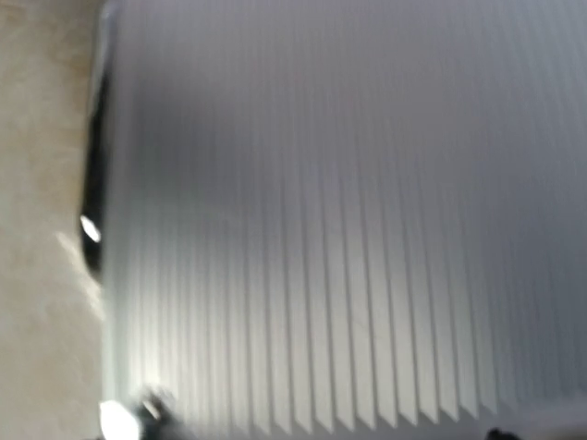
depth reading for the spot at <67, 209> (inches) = 7.4
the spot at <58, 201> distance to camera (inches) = 7.4
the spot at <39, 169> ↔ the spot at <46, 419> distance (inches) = 4.2
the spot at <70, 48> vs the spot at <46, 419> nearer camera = spot at <46, 419>
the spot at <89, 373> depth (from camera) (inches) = 6.8
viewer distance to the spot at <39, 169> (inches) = 7.6
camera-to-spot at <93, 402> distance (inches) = 6.7
